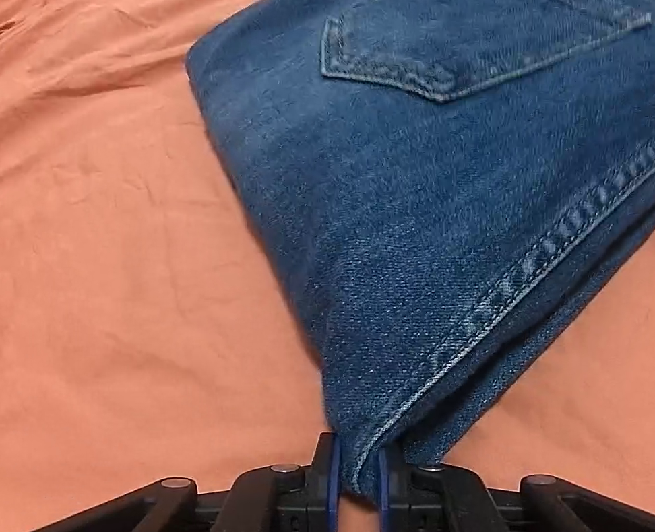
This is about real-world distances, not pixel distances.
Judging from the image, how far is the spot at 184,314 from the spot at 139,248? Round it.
approx. 2 inches

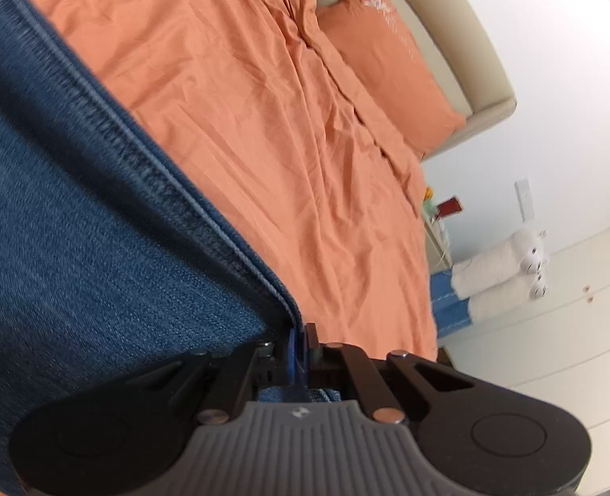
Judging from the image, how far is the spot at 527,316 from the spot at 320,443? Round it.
approx. 81 inches

